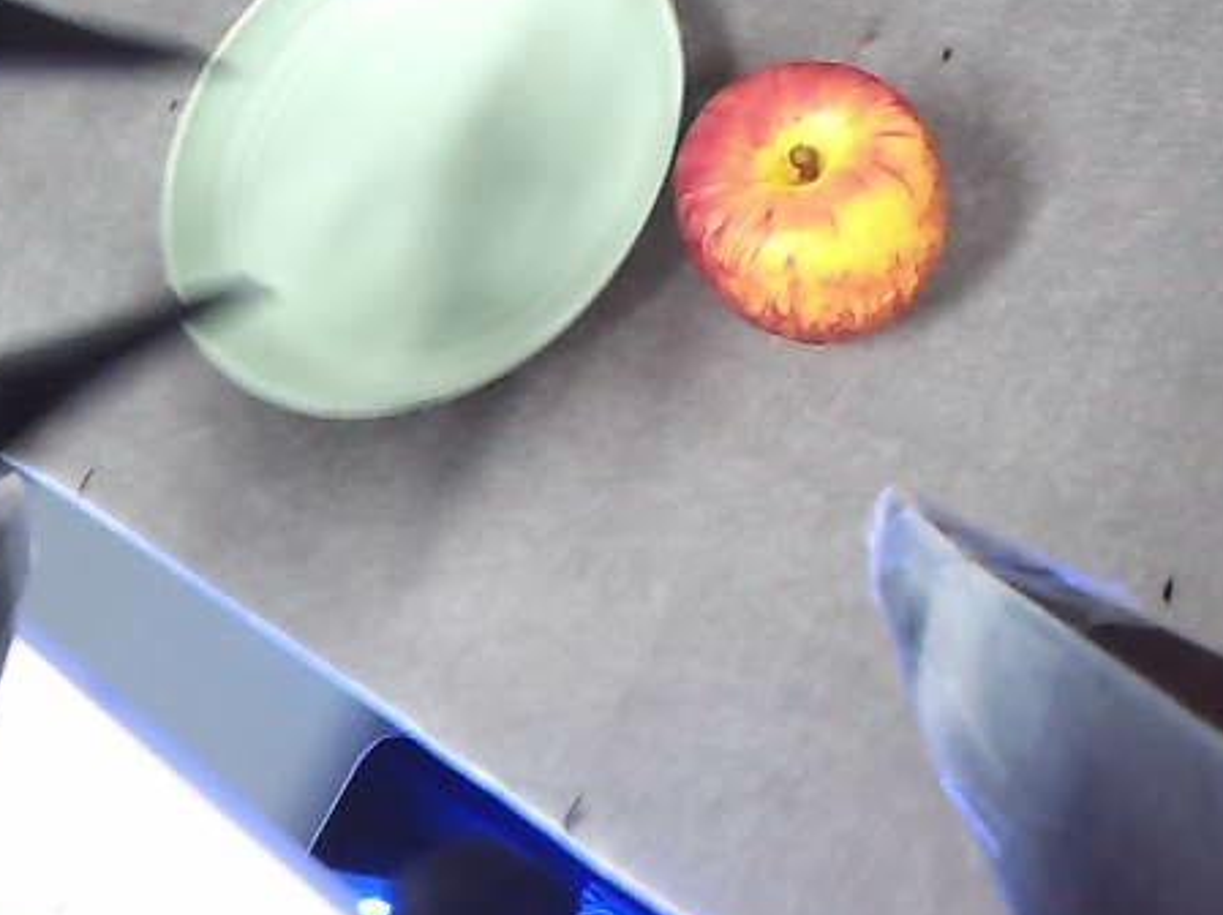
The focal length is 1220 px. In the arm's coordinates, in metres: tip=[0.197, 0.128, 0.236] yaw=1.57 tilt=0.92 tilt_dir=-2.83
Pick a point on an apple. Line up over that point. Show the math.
Apple: pixel (810, 189)
Where the gripper would land: (782, 769)
Gap right in the picture ≈ 0.033 m
Gap up in the picture ≈ 0.128 m
Picture right, in the arm's axes = (cos(yaw), sin(yaw)) = (cos(1.57), sin(1.57)) = (0.001, 1.000)
Picture up, in the arm's axes = (-sin(yaw), cos(yaw)) = (-1.000, 0.001)
Move = gap right × picture right + gap up × picture up = 0.033 × (0.001, 1.000) + 0.128 × (-1.000, 0.001) = (-0.128, 0.033) m
Target = tip + move = (0.197, 0.128) + (-0.128, 0.033) = (0.069, 0.161) m
Length of the move = √((-0.128)² + 0.033²) = 0.132 m
Already lined up (within 0.02 m)? 0.132 ≥ 0.02, so no
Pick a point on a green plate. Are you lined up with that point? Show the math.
Green plate: pixel (423, 142)
Where the gripper would land: (782, 769)
Gap right in the picture ≈ -0.102 m
Gap up in the picture ≈ 0.217 m
Picture right, in the arm's axes = (cos(yaw), sin(yaw)) = (cos(1.57), sin(1.57)) = (0.001, 1.000)
Picture up, in the arm's axes = (-sin(yaw), cos(yaw)) = (-1.000, 0.001)
Move = gap right × picture right + gap up × picture up = -0.102 × (0.001, 1.000) + 0.217 × (-1.000, 0.001) = (-0.217, -0.102) m
Target = tip + move = (0.197, 0.128) + (-0.217, -0.102) = (-0.020, 0.026) m
Length of the move = √((-0.217)² + (-0.102)²) = 0.240 m
Lined up (within 0.02 m)? 0.240 ≥ 0.02, so no
